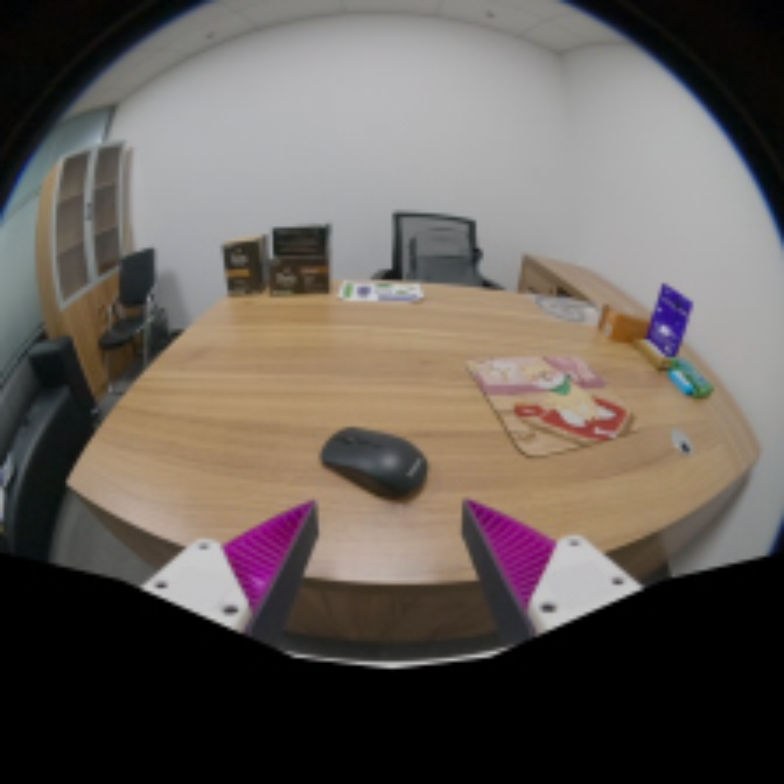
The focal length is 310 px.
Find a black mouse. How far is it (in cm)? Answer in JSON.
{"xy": [383, 463], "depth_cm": 27.9}
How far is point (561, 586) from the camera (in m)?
0.07
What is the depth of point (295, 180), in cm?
147.5
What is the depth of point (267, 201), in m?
1.54
